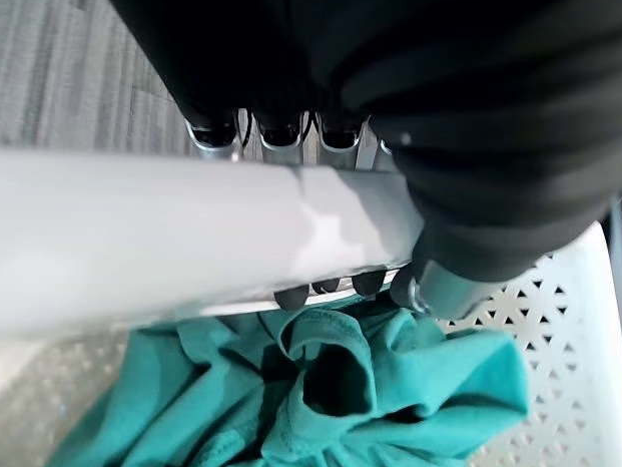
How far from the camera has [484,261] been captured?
0.074m

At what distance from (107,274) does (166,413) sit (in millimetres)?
91

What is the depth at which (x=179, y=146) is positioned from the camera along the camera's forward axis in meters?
0.715

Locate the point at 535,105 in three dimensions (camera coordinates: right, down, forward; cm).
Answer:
(3.4, -1.9, 4.8)

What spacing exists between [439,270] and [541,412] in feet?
0.506

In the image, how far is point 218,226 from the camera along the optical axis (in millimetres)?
65

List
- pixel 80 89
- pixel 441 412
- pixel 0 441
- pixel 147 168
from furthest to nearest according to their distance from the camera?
pixel 80 89
pixel 0 441
pixel 441 412
pixel 147 168

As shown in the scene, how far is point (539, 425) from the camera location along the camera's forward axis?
169mm

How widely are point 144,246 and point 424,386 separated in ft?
0.376

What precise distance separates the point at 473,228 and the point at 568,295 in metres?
0.136

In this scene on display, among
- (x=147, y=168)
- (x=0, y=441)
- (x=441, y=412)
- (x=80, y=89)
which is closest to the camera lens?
(x=147, y=168)

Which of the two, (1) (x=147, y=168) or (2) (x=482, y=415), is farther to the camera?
(2) (x=482, y=415)

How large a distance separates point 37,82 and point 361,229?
748 millimetres

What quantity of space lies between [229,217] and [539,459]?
224mm

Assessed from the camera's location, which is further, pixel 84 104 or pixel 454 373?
pixel 84 104

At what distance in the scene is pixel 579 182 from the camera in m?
0.054

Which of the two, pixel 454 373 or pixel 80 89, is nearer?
pixel 454 373

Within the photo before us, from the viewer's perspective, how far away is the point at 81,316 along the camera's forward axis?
0.058 m

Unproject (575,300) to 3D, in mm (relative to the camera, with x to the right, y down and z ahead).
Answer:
(134, 34, 155)

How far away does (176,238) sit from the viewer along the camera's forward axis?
0.200 ft

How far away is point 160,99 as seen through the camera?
0.705 metres

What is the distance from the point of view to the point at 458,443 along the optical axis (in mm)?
123

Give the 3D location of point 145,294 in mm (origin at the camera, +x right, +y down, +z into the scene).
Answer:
(-34, 12, 64)
